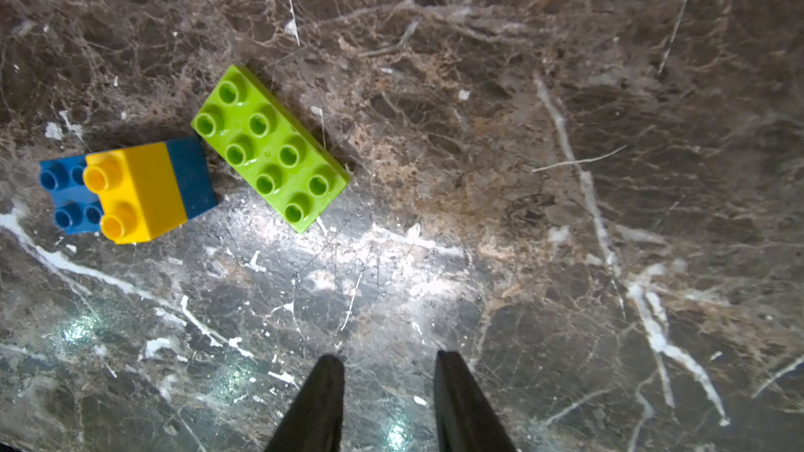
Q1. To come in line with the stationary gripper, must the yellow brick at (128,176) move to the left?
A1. no

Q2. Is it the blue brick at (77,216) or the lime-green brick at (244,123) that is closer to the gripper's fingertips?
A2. the lime-green brick

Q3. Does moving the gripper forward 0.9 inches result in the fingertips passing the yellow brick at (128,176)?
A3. no

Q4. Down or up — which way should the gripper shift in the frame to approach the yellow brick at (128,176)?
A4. up

